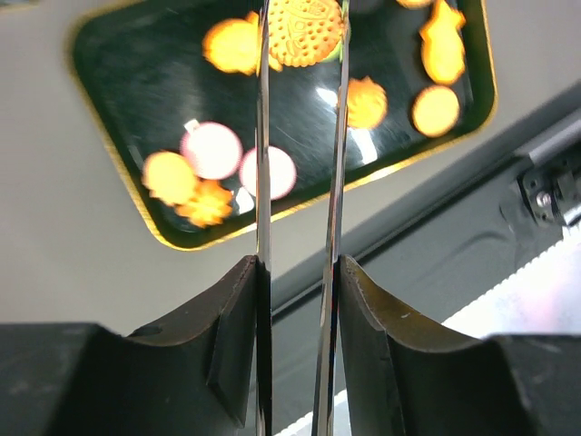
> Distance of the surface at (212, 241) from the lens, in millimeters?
292 mm
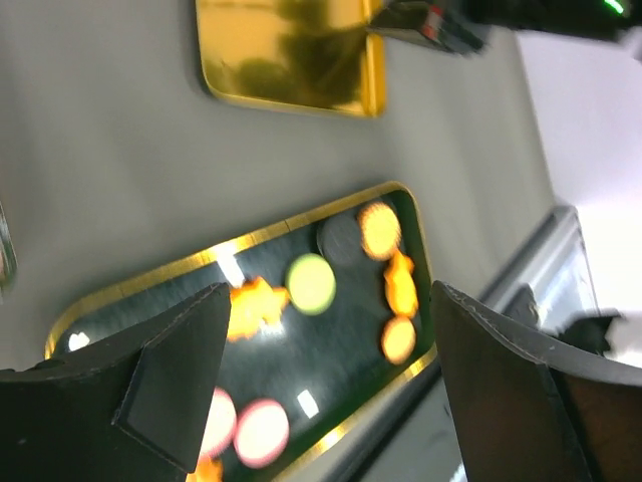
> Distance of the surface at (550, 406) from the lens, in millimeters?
68 mm
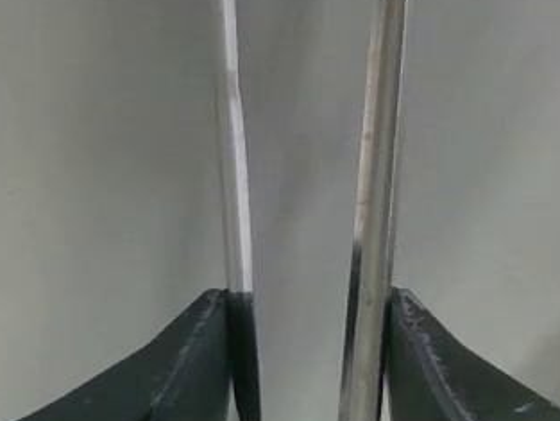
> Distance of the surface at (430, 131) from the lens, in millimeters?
172 mm
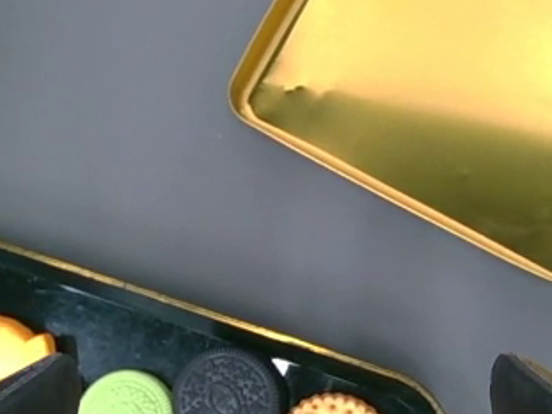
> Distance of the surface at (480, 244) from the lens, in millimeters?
277 mm
